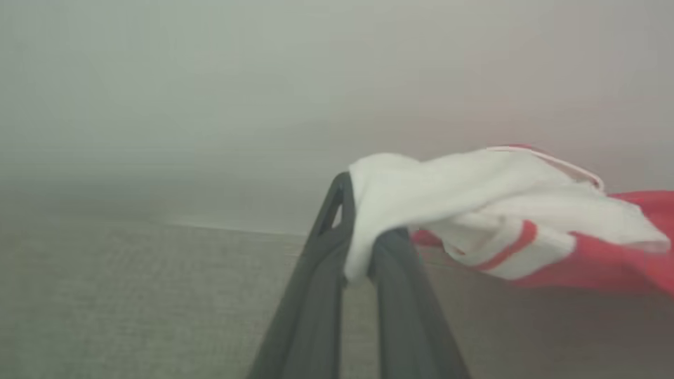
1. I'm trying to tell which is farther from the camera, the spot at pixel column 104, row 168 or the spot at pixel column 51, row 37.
spot at pixel column 104, row 168
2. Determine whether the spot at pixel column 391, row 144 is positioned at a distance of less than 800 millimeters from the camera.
yes
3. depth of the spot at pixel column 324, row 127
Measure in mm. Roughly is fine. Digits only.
328
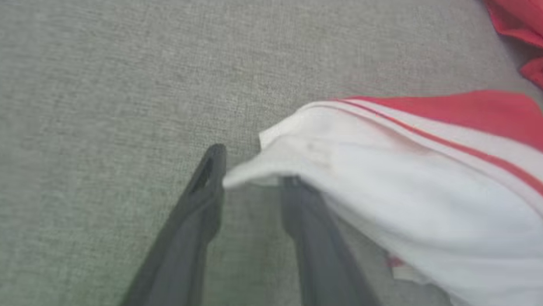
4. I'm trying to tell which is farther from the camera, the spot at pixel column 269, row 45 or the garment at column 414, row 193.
spot at pixel column 269, row 45
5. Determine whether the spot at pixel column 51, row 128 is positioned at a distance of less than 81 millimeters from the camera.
no
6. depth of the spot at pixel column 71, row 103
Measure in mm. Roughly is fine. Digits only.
115
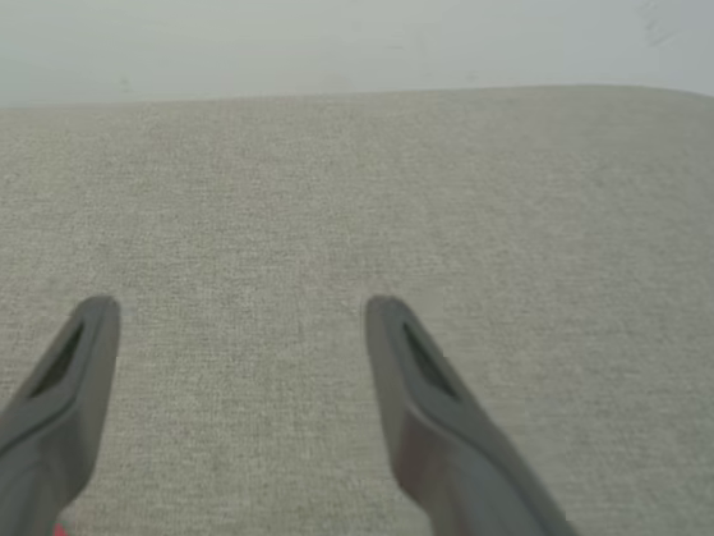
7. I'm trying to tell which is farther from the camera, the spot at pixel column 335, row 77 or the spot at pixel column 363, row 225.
spot at pixel column 335, row 77
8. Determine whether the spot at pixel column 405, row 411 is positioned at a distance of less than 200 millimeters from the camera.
yes
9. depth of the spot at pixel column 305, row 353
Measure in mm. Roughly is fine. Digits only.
236
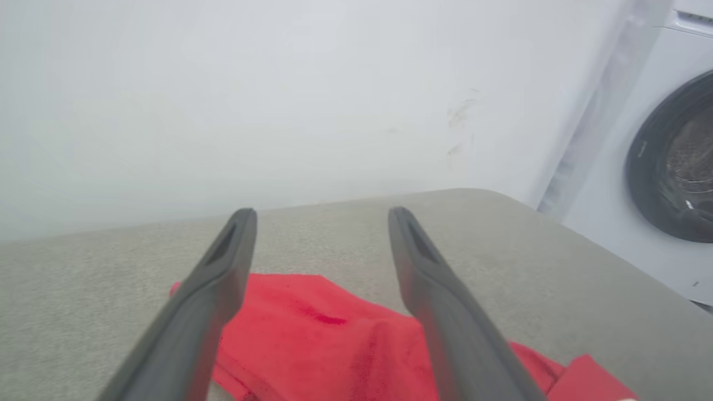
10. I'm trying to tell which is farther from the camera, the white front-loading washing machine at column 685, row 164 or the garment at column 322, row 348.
white front-loading washing machine
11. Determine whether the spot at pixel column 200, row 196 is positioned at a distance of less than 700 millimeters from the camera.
yes
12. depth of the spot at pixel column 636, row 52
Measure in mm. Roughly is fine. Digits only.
899
